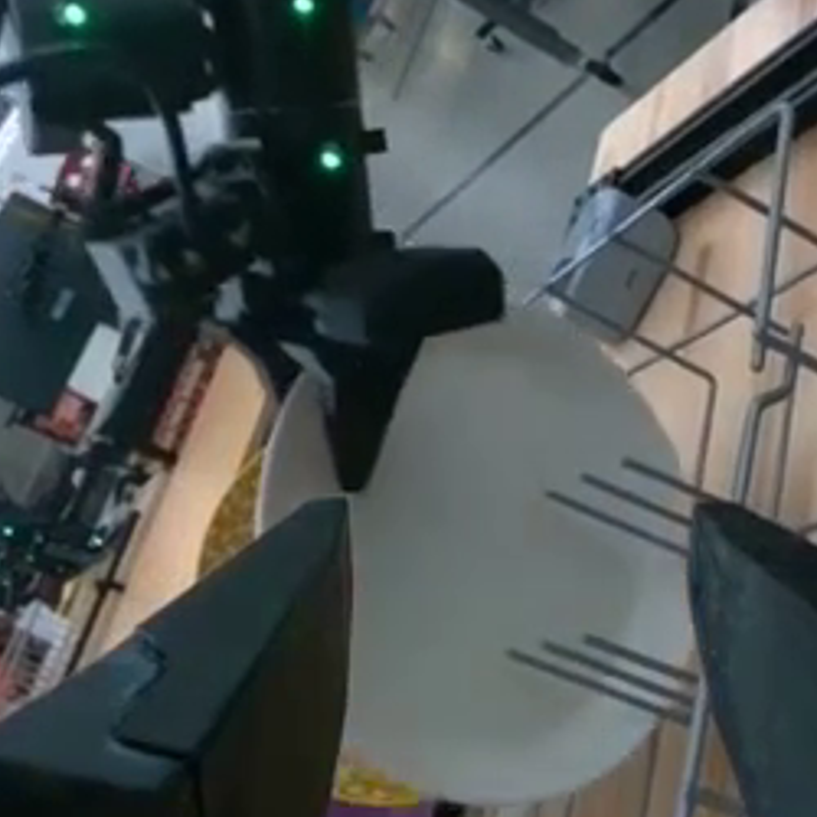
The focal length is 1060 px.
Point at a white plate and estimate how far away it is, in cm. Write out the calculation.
Position in the image: (488, 573)
Edge pixels: (517, 803), (525, 312)
Span in pixels = sqrt((525 - 517)^2 + (803 - 312)^2) = 491 px
Physical span: about 21.8 cm
Depth = focal length * physical span / span in pixels = 1060 * 21.8 / 491 = 47.1 cm
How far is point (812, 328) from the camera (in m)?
0.573
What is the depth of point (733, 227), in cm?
69.5
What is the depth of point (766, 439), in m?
0.564
